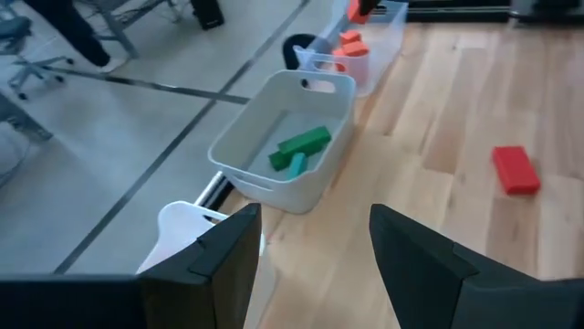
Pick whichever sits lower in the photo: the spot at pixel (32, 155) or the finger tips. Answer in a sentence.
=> In the photo, the finger tips appear lower than the spot at pixel (32, 155).
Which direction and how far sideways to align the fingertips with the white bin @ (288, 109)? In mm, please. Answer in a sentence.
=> The sideways correction needed to align the end effector with the white bin @ (288, 109) is 20 millimeters left.
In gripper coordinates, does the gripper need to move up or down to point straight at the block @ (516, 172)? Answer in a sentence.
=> In gripper coordinates, pointing straight at the block @ (516, 172) requires the gripper to move down.
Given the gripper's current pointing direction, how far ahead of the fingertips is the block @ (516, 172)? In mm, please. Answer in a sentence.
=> The forward offset of the block @ (516, 172) from the gripper's fingertips along the approach axis is 216 millimeters.
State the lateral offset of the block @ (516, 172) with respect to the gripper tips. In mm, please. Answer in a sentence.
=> The left/right displacement of the block @ (516, 172) relative to the tool tip is 243 millimeters right.
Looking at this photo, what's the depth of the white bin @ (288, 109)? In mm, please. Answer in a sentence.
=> Measured from the camera, the white bin @ (288, 109) is 500 millimeters away.
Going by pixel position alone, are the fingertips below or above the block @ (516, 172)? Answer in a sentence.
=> In the image, the fingertips are below the block @ (516, 172).
